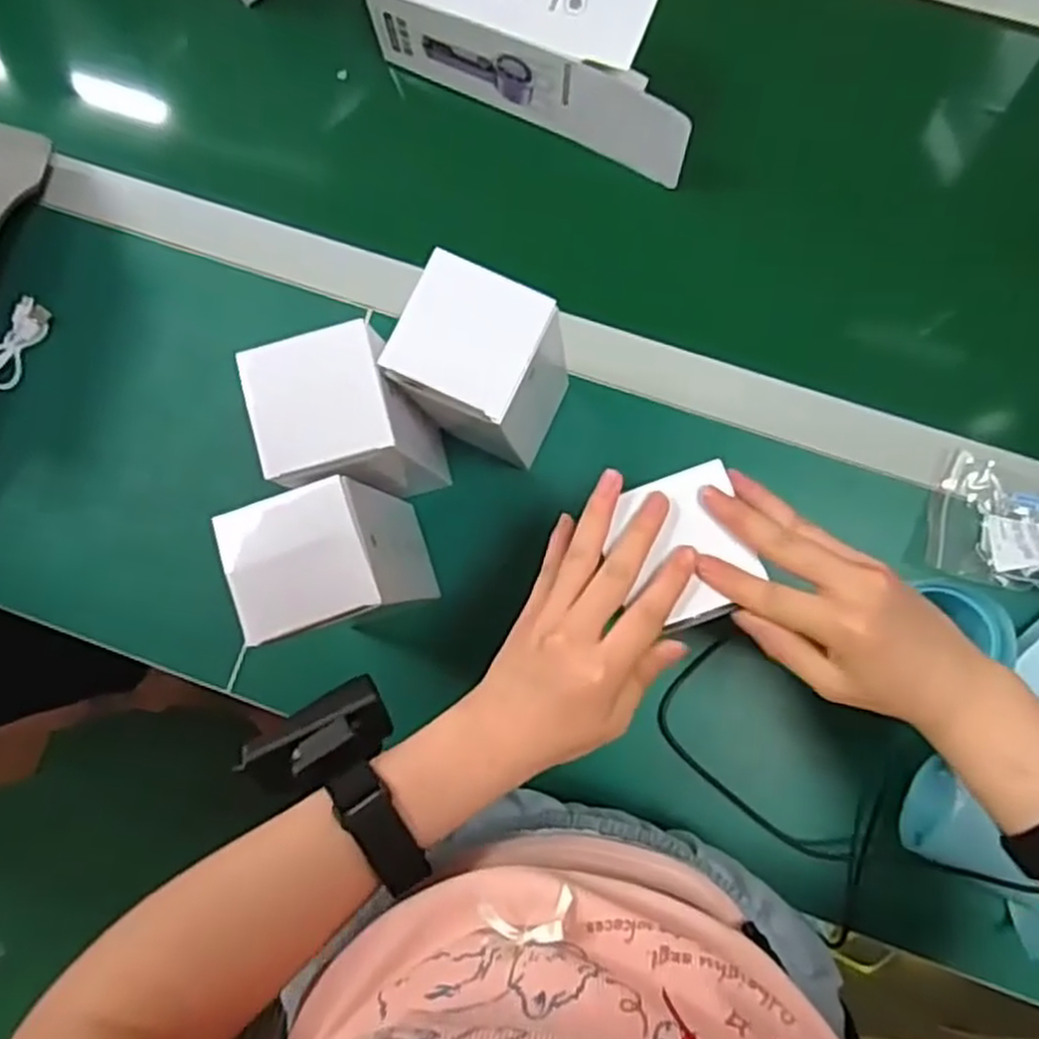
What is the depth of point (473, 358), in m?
0.446
